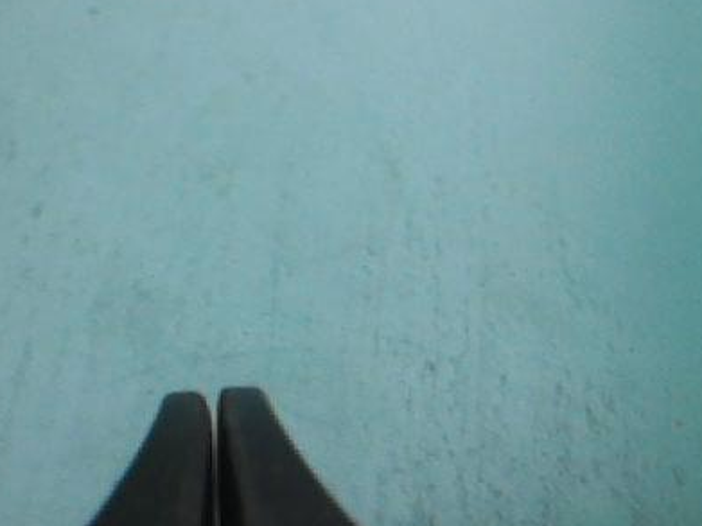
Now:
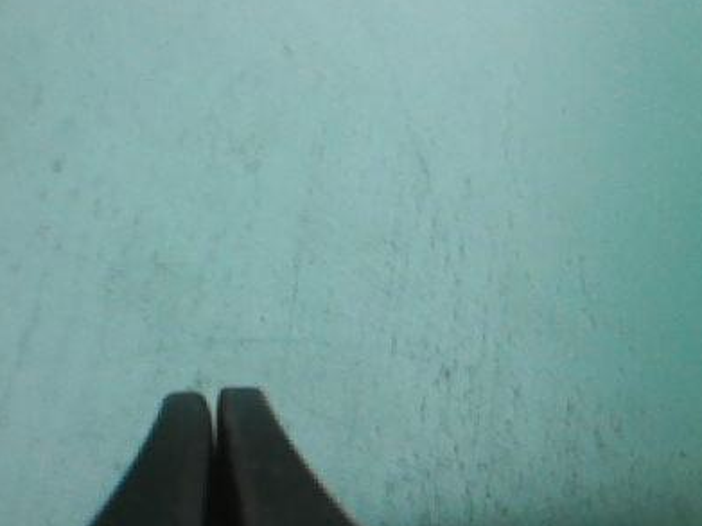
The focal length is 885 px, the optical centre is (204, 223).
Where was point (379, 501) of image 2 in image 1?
[372, 494]
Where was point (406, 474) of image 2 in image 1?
[397, 466]
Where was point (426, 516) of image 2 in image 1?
[419, 504]
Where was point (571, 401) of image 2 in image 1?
[560, 381]
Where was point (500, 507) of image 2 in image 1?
[492, 489]
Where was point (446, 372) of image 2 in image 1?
[430, 365]
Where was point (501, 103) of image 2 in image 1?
[469, 101]
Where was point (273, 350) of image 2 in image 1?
[257, 361]
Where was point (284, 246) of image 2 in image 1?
[260, 262]
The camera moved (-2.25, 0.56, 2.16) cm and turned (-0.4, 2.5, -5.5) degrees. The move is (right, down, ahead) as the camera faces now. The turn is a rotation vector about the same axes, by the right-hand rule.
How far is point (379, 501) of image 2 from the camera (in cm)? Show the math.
Match in image 1: (372, 494)
Lens distortion: small
With the camera's turn undone = (372, 494) rotated by (0.4, -2.5, 5.5) degrees = (306, 498)
Parallax in x = 306 - 379 = -73 px
Pixels from centre = 306 - 204 = 102 px
Depth = (focal length · move right - pixels from centre · move ahead) / parallax = (885 · (-2.25) - 102 · 2.16) / (-73) = (-1991.25 - 220.32) / (-73) = -2211.57 / (-73) = 30.3 cm
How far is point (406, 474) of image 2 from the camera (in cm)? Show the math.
Match in image 1: (397, 466)
Lens distortion: small
With the camera's turn undone = (397, 466) rotated by (0.4, -2.5, 5.5) degrees = (333, 473)
Parallax in x = 333 - 406 = -73 px
Pixels from centre = 333 - 204 = 129 px
Depth = (focal length · move right - pixels from centre · move ahead) / parallax = (885 · (-2.25) - 129 · 2.16) / (-73) = (-1991.25 - 278.64) / (-73) = -2269.89 / (-73) = 31.1 cm
